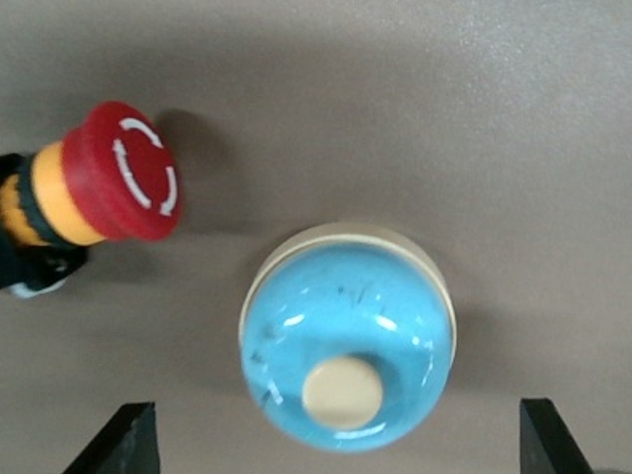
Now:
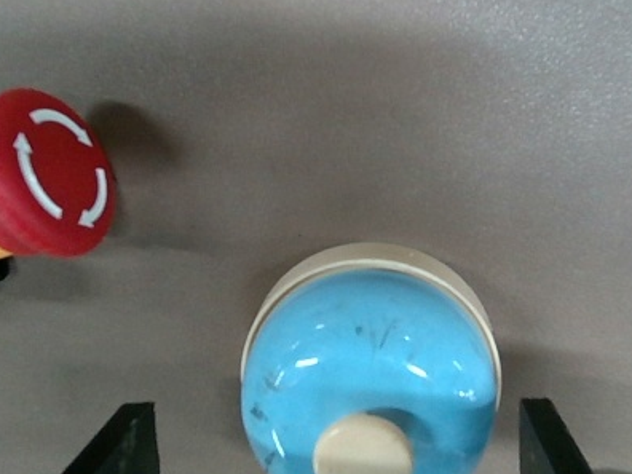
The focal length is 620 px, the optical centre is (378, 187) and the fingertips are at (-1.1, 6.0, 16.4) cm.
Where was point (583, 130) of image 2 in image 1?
[570, 126]
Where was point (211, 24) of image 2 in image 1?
[260, 44]
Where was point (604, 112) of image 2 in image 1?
[587, 111]
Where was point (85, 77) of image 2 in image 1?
[152, 90]
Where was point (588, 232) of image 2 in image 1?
[576, 210]
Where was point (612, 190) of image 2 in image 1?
[595, 175]
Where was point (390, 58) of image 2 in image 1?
[410, 69]
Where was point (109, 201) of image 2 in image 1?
[178, 194]
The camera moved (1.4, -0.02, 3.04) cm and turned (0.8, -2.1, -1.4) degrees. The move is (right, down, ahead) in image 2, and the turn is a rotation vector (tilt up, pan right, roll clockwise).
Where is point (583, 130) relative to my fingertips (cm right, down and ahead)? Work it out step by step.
In image 1: (570, 126)
Lens distortion: small
Without the rotation = (570, 126) rotated by (-0.8, 2.1, 1.4) degrees = (596, 139)
Parallax in x = 596 − 583 = 13 px
Pixels from centre = 596 − 378 = 218 px
Depth = (focal length × move right − pixels from centre × move ahead) / parallax = (620 × 1.4 − 218 × 3.04) / 13 = (868 − 662.72) / 13 = 205.28 / 13 = 15.8 cm
Right of the camera = (x − centre x) × depth / focal length = (583 − 378) × 15.8 / 620 = 5.2 cm
Down from the camera = (y − centre y) × depth / focal length = (130 − 187) × 15.8 / 620 = -1.5 cm
Offset = (right, down, depth) − fingertips = (5.2, -1.5, 15.8) − (-1.1, 6.0, 16.4) = (6.3, -7.5, -0.6) cm
Would the fingertips close on that exact spot? no
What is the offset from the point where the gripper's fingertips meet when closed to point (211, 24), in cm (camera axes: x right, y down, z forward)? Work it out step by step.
In image 1: (260, 44)
Lens distortion: small
Without the rotation = (260, 44) rotated by (-0.8, 2.1, 1.4) degrees = (287, 51)
Parallax in x = 287 − 211 = 76 px
Pixels from centre = 287 − 378 = -91 px
Depth = (focal length × move right − pixels from centre × move ahead) / parallax = (620 × 1.4 − (-91) × 3.04) / 76 = (868 − (-276.64)) / 76 = 1144.64 / 76 = 15.1 cm
Right of the camera = (x − centre x) × depth / focal length = (211 − 378) × 15.1 / 620 = -4.1 cm
Down from the camera = (y − centre y) × depth / focal length = (24 − 187) × 15.1 / 620 = -4.0 cm
Offset = (right, down, depth) − fingertips = (-4.1, -4.0, 15.1) − (-1.1, 6.0, 16.4) = (-3.0, -10.0, -1.3) cm
Would the fingertips close on that exact spot? no
